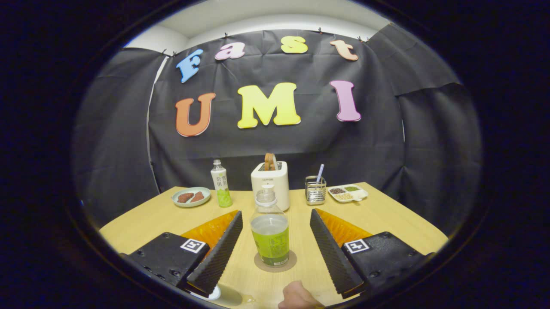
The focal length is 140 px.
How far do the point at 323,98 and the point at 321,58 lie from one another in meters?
0.38

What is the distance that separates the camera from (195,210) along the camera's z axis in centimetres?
46.6

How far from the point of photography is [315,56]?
66.0 cm

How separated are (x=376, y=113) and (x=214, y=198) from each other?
3.605 ft

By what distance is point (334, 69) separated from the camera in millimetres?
664

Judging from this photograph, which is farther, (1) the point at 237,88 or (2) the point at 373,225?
(1) the point at 237,88

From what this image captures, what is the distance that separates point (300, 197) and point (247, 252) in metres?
0.40

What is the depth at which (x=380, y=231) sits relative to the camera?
260mm

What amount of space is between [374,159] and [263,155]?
698mm

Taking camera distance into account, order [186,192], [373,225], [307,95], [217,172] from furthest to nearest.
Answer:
1. [307,95]
2. [186,192]
3. [217,172]
4. [373,225]

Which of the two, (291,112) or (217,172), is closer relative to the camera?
(217,172)

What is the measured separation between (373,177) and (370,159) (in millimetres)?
149

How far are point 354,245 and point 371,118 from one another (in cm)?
89.3

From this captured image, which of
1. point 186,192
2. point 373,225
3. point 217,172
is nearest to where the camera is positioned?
point 373,225

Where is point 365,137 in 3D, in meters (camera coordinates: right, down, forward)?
(0.529, -0.135, 0.715)

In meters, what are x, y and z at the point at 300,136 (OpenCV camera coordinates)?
(0.119, -0.133, 0.749)

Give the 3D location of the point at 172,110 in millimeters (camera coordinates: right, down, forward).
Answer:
(-782, -391, 729)

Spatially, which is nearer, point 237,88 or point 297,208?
point 297,208

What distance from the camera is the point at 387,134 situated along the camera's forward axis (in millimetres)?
684

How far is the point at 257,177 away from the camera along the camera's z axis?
46.2cm

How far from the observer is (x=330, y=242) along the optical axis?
0.08 metres

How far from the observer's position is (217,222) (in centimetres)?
10.9

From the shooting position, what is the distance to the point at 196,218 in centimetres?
40.3
